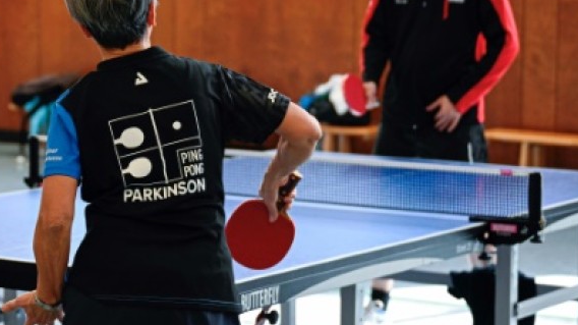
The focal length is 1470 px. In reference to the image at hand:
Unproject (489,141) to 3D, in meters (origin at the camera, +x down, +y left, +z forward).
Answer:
(-0.15, -1.42, 10.44)

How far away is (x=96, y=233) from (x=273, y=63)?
27.9 feet

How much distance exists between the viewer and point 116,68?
9.15 ft

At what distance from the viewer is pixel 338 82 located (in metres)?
10.4

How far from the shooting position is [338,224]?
4100mm

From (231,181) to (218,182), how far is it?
6.55 feet

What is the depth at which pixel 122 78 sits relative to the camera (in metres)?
2.78

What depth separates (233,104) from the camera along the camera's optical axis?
2.88 metres

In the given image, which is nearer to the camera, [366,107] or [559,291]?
[559,291]

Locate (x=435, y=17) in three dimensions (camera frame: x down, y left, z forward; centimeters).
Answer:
(-56, -57, 574)

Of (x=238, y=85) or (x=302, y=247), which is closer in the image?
(x=238, y=85)

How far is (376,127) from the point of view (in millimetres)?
10264

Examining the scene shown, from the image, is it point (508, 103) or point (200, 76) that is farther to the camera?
point (508, 103)

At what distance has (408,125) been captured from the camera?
5.82 meters

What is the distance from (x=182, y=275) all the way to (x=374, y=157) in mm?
2618

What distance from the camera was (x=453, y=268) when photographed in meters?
7.22

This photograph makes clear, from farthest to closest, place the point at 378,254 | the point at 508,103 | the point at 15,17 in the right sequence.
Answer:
the point at 15,17, the point at 508,103, the point at 378,254

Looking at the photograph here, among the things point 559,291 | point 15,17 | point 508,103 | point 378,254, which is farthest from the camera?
point 15,17

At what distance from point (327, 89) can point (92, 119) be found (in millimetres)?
7748

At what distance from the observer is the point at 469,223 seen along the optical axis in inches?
161

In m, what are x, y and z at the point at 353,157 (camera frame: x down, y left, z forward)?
(-0.02, -0.21, 4.85)

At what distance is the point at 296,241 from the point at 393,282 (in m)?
3.17

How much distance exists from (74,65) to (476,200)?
26.4 ft
